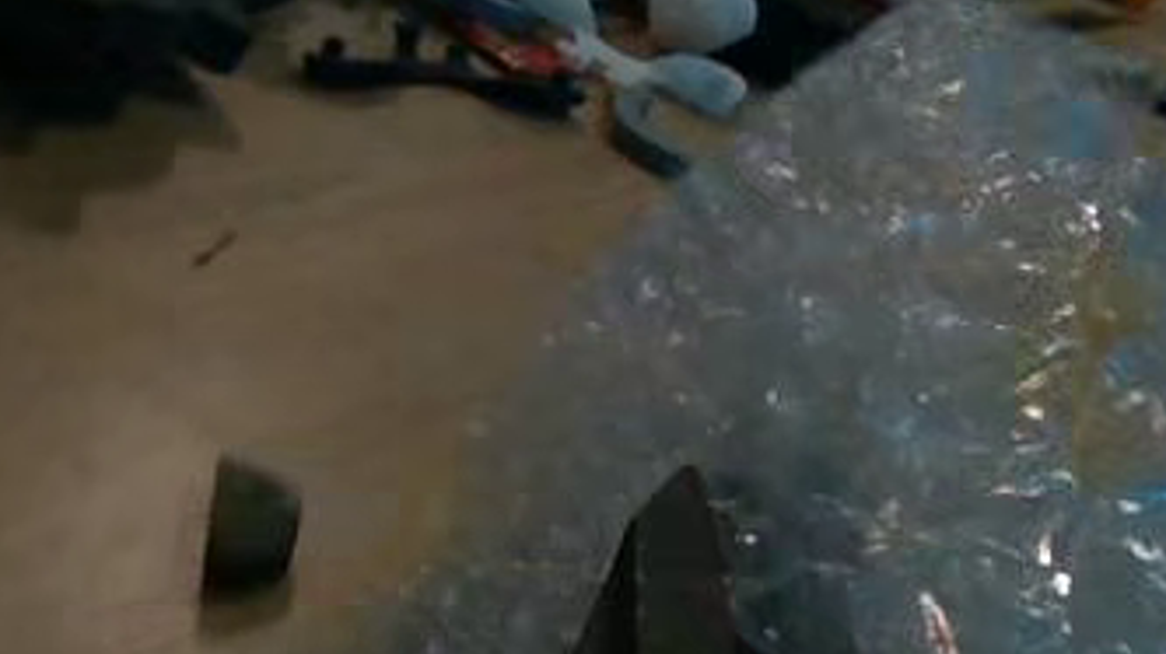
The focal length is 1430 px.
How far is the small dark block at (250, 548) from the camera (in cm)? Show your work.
Physical size ≈ 2.5 cm
Edges: (246, 593), (259, 471)
Size in the image = √((259 − 246)² + (593 − 471)²) = 123 px
Distance from the camera = focal length × physical size ÷ size in the image = 1430 × 2.5 ÷ 123 = 29.1 cm
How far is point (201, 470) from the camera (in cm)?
30.7
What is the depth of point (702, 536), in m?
0.093
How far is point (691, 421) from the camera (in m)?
0.116
